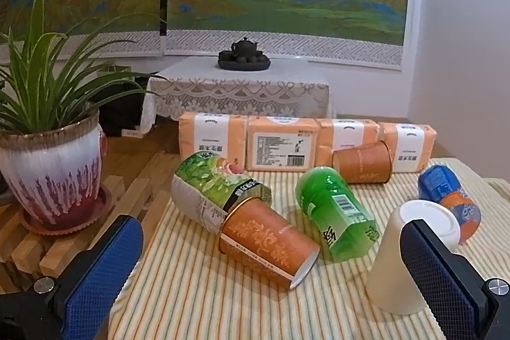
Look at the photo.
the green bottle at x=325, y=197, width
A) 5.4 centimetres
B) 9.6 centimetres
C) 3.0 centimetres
A
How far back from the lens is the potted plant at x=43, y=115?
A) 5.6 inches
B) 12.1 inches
B
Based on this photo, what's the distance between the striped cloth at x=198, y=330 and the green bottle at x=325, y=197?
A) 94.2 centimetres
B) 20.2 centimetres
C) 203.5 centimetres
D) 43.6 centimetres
B
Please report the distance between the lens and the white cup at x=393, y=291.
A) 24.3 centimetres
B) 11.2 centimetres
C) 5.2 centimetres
A
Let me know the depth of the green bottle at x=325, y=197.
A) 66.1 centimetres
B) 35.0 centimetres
B
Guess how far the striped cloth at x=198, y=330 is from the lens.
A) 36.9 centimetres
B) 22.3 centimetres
B
